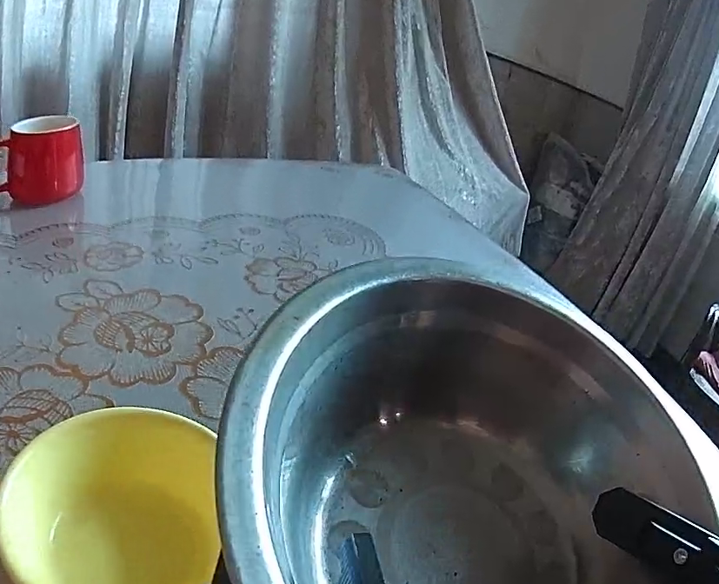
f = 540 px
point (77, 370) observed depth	12.1 inches
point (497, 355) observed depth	7.1 inches
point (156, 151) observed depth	65.2 inches
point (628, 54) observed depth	89.0 inches
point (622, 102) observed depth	93.1 inches
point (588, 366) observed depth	7.1 inches
